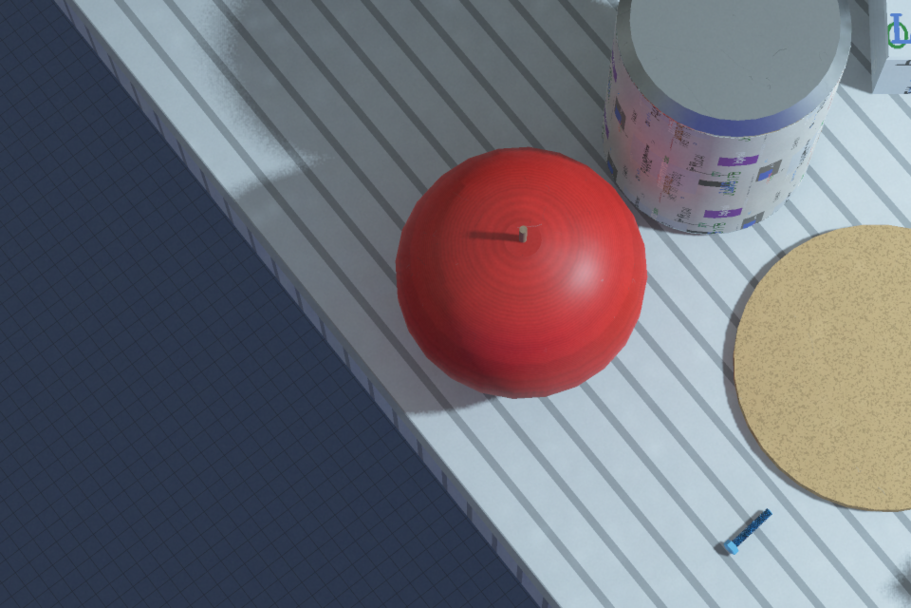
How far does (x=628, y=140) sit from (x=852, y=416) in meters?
0.124

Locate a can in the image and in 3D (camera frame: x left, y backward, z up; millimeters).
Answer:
(719, 104), at (-82, -815, 62)

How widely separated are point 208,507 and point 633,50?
94.1 centimetres

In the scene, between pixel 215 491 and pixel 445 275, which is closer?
pixel 445 275

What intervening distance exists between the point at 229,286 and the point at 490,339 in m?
0.925

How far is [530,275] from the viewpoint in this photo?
83.6 centimetres

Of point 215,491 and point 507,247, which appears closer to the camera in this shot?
point 507,247

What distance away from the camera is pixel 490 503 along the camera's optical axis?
2.931 ft

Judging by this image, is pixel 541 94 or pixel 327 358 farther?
pixel 327 358

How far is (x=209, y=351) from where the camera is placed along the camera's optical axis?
5.710 ft

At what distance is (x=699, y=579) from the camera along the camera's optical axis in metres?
0.886

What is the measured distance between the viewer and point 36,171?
5.825 feet

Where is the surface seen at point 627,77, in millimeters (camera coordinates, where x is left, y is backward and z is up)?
(-54, -826, 71)

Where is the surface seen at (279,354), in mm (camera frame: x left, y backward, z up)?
(117, -1739, -34)

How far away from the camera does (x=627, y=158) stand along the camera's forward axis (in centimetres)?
88.4

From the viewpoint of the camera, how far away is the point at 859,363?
35.48 inches

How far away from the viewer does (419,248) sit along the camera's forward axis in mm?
852

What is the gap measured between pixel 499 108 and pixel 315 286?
92 millimetres
